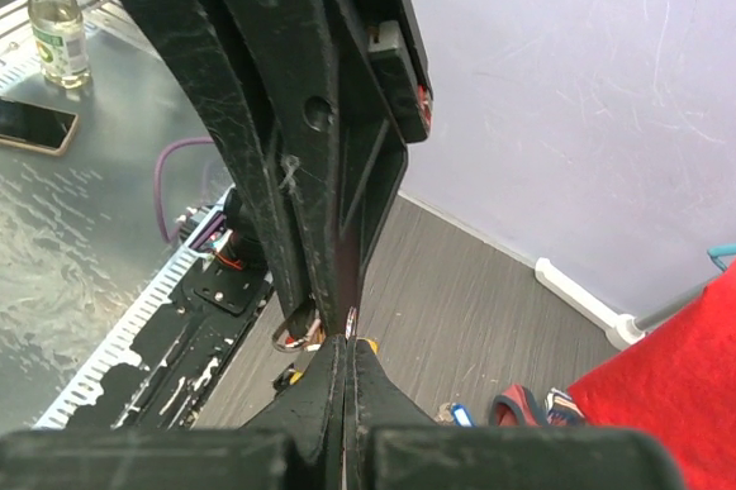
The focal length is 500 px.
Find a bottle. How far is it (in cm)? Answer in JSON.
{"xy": [57, 20], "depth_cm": 65.3}
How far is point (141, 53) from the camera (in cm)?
82.0
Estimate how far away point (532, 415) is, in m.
0.66
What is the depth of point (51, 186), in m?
0.65
